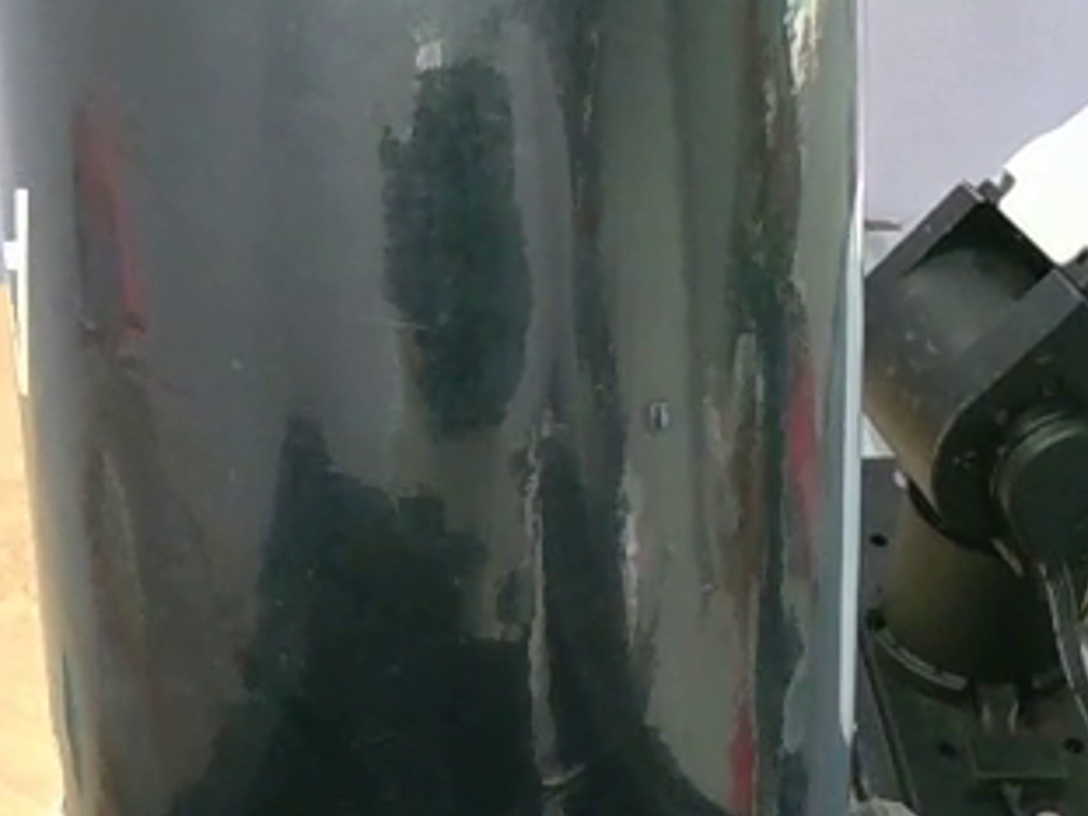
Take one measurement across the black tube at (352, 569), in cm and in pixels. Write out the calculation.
Real span ~ 5.6 cm
Opposite edges: (40, 569), (848, 569)
Span in the image = 848 - 40 = 808 px
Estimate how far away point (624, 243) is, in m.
0.089
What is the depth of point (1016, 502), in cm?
39.5
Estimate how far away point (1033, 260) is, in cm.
40.2
